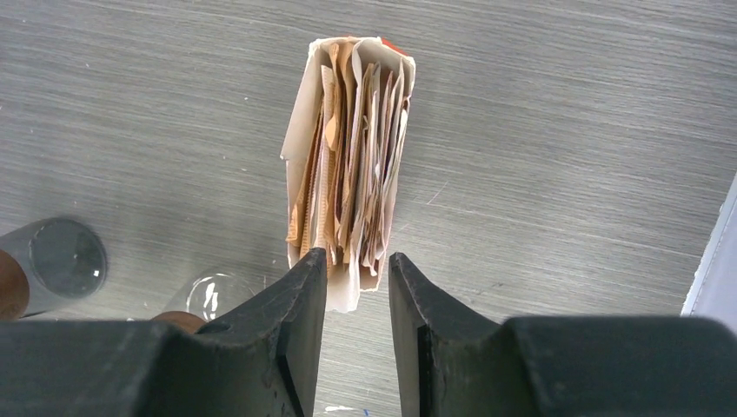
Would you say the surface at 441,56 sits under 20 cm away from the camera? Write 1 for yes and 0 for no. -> 0
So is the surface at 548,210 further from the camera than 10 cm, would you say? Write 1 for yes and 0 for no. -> 1
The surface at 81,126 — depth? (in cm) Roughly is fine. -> 36
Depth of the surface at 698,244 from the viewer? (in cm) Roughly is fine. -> 33
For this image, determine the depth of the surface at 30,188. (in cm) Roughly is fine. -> 37
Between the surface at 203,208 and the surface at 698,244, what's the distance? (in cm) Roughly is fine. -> 45
